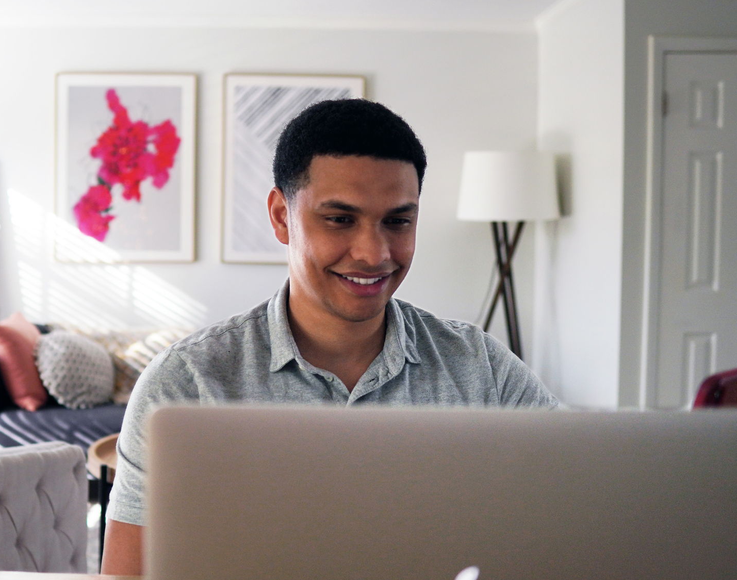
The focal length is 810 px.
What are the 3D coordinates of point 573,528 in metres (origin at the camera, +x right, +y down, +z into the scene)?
(0.14, 0.16, 0.56)

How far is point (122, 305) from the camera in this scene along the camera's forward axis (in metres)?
4.78

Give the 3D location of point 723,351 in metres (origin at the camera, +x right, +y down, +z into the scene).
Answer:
(1.70, 0.30, 3.99)

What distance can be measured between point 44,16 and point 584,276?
3.37 meters

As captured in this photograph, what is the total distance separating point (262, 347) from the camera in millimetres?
1242

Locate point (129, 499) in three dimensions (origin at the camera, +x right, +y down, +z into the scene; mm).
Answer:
(-323, 283, 1075)

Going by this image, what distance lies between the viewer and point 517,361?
134 cm

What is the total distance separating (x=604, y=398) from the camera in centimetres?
404

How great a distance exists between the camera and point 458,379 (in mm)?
1293

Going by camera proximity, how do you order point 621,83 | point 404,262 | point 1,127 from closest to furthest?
1. point 404,262
2. point 621,83
3. point 1,127

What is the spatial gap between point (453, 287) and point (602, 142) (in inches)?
51.9

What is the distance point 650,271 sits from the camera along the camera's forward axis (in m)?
3.88

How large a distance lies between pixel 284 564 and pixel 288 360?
2.19ft

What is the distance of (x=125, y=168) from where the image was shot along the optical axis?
4.71 m

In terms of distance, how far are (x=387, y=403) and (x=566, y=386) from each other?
3540mm

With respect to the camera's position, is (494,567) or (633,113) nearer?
(494,567)

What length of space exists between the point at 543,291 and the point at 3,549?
377 centimetres

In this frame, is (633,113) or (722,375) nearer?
(722,375)

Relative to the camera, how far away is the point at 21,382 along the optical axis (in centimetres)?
387

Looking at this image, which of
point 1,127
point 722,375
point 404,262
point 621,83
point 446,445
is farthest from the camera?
point 1,127

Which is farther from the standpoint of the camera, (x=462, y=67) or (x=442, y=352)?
(x=462, y=67)

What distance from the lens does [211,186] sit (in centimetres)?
479

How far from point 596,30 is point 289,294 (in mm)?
3380
